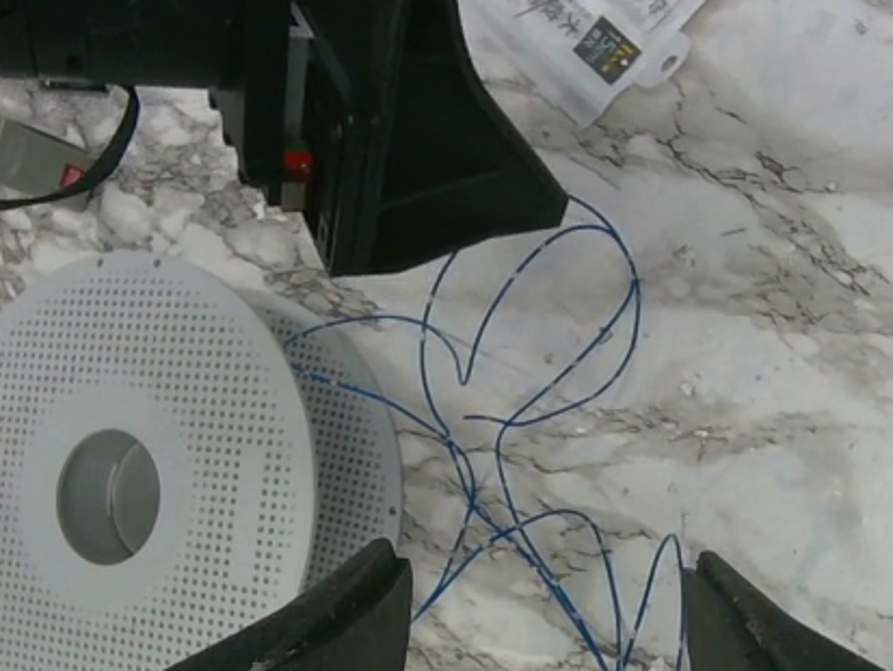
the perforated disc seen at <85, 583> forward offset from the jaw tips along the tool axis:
101 millimetres
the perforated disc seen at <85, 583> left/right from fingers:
191 millimetres to the left
